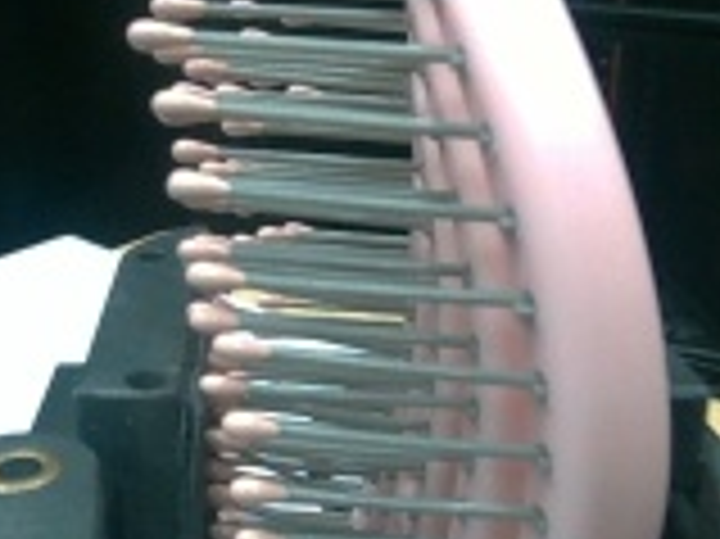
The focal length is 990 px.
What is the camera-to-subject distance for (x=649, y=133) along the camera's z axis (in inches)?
81.21

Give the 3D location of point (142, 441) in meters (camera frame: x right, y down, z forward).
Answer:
(-0.017, 0.013, 0.075)

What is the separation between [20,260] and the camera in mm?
641

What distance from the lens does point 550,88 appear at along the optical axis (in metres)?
0.071

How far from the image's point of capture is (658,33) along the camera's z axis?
1.112m

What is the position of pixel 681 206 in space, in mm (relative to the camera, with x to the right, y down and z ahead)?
(617, -124, 1975)

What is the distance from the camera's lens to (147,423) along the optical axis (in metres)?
0.075

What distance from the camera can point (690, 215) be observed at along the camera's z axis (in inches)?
76.27

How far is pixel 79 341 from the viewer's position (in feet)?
1.760

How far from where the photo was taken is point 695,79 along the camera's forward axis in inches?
73.90

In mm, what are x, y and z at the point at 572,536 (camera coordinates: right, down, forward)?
(15, 18, 70)

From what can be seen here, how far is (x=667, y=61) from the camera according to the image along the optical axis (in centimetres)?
195.9
